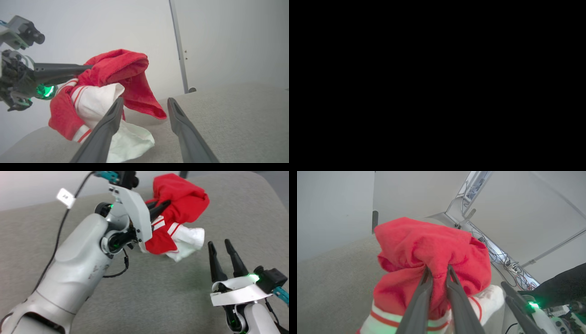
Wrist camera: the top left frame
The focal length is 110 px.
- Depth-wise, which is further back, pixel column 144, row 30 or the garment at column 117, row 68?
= pixel column 144, row 30
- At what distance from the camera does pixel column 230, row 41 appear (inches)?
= 22
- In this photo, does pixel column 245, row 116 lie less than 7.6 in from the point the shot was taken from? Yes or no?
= no
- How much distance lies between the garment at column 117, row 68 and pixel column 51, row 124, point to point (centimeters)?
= 13
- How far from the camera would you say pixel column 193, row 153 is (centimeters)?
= 6
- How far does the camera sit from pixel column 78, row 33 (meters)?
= 0.54
